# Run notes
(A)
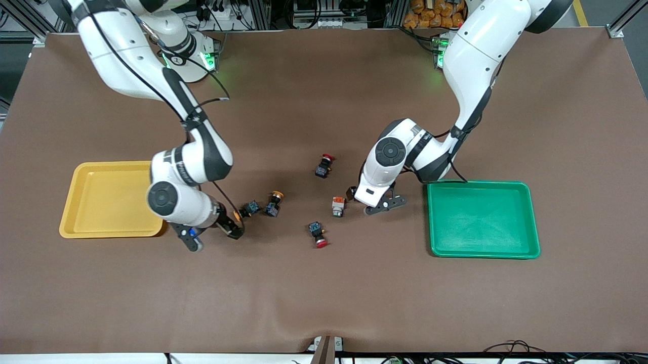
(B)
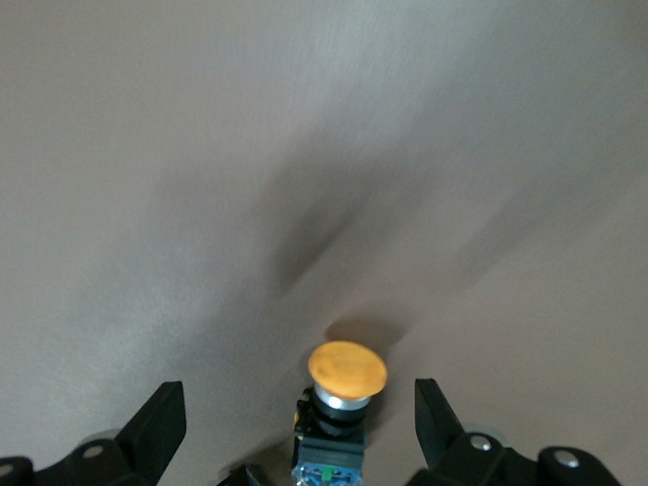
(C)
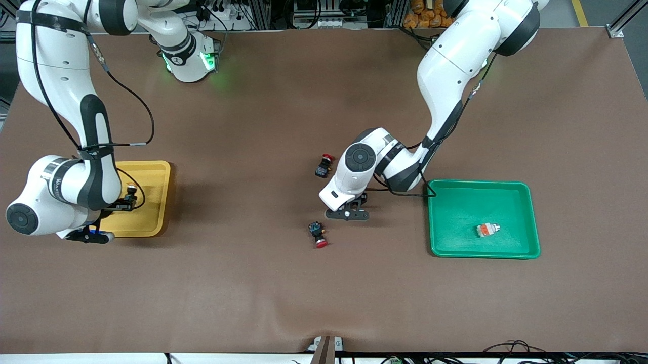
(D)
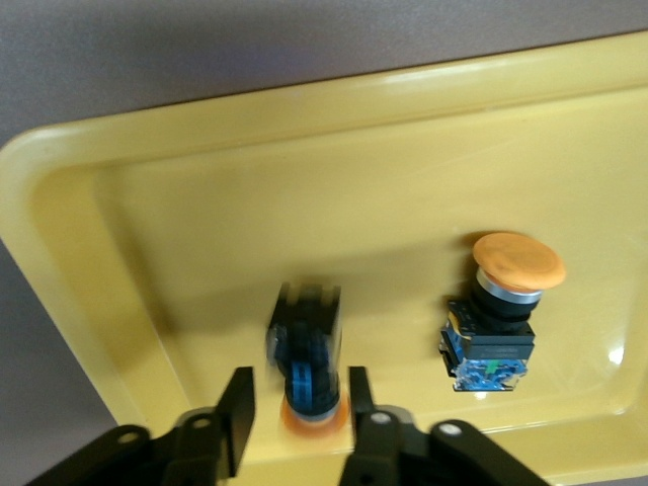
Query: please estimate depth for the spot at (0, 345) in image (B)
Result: around 21.2 centimetres
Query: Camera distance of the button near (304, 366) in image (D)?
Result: around 16.1 centimetres
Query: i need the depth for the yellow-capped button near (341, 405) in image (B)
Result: around 19.0 centimetres
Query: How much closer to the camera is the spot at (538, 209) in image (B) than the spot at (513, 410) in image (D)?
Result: 6.7 centimetres
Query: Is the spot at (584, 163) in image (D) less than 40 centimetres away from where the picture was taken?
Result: yes
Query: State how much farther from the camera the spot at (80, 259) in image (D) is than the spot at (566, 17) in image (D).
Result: around 2.3 centimetres
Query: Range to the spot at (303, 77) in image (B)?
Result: around 17.5 centimetres
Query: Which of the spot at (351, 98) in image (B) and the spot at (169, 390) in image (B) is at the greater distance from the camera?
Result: the spot at (351, 98) in image (B)
